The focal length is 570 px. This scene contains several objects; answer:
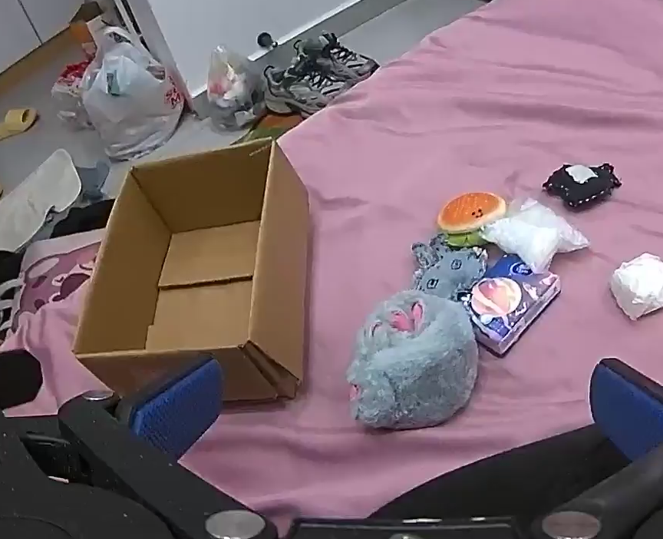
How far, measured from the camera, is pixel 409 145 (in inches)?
21.91

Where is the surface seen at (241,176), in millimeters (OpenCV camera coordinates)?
(-81, -81, 505)

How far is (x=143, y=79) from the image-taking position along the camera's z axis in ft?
4.423

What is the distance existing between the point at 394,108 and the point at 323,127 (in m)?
0.079

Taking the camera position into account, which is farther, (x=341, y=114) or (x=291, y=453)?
(x=341, y=114)

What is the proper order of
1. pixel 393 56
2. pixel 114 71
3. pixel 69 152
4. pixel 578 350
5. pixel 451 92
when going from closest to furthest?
pixel 578 350, pixel 451 92, pixel 114 71, pixel 393 56, pixel 69 152

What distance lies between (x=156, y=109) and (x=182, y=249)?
100.9cm

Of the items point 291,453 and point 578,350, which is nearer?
point 578,350

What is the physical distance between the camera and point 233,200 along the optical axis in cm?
52.7

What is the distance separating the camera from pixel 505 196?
0.482 meters

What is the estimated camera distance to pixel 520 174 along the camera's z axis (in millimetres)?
493

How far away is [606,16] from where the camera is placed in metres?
0.588

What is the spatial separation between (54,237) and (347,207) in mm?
959

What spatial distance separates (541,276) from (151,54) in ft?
4.774

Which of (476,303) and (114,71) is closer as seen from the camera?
(476,303)

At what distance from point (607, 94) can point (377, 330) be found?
1.159ft

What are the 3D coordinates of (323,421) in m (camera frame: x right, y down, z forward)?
(-0.007, 0.111, 0.409)

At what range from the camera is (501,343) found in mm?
380

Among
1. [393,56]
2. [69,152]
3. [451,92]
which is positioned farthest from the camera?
[69,152]

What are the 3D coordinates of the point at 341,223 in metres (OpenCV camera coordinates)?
(0.009, -0.042, 0.525)

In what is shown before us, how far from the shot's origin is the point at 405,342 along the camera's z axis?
1.179 ft

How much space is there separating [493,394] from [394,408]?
0.244 feet

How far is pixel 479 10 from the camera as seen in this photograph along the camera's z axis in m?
0.676
